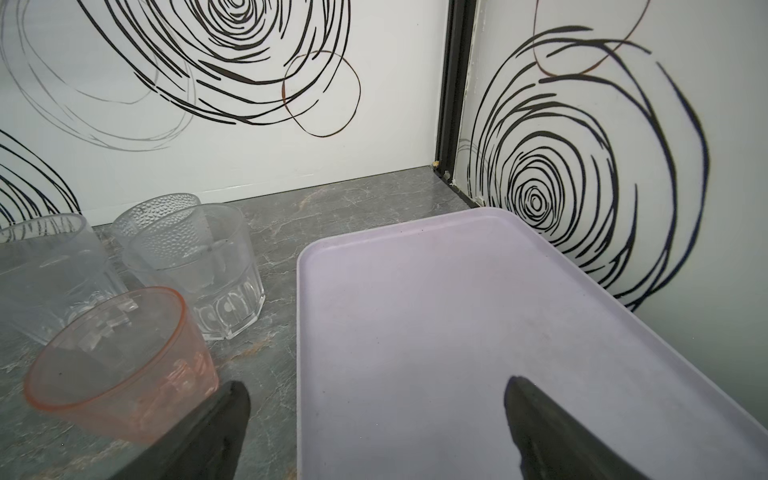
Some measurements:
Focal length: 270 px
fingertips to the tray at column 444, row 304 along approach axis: 14 cm.
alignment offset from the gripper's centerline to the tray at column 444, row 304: 7 cm right, 8 cm down.
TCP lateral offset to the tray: 7 cm right.
